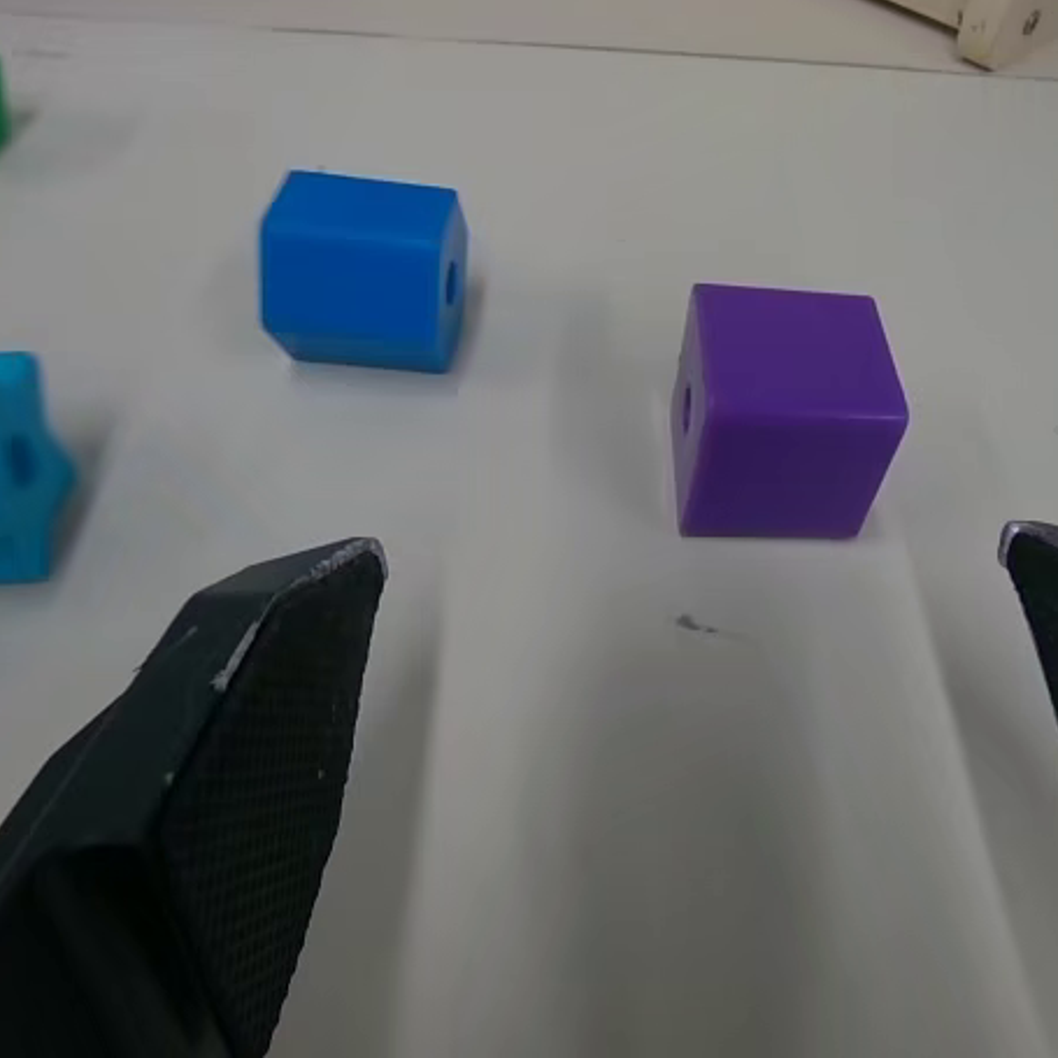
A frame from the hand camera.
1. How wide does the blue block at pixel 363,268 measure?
about 3.4 centimetres
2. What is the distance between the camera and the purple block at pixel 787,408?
about 12.9 centimetres
